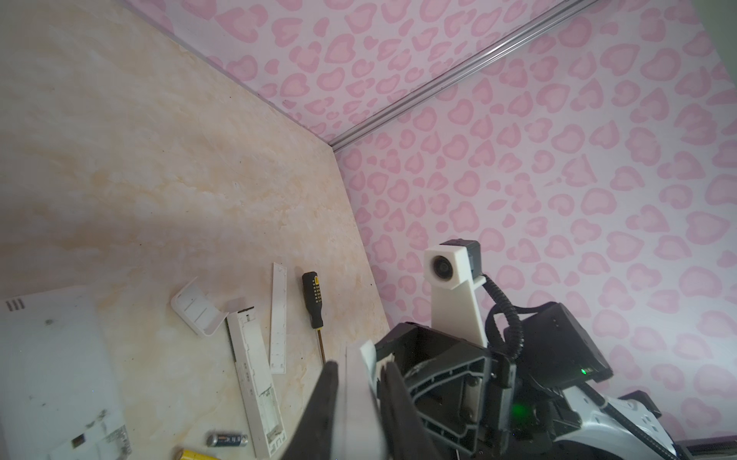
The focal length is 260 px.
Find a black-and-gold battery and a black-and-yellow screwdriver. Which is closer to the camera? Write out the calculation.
Black-and-gold battery: pixel (218, 439), depth ≈ 25.1 cm
Black-and-yellow screwdriver: pixel (311, 283), depth ≈ 45.1 cm
Depths: 25.1 < 45.1
Closer: black-and-gold battery
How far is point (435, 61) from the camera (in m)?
0.705
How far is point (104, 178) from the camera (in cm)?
24.6
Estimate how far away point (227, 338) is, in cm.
30.2
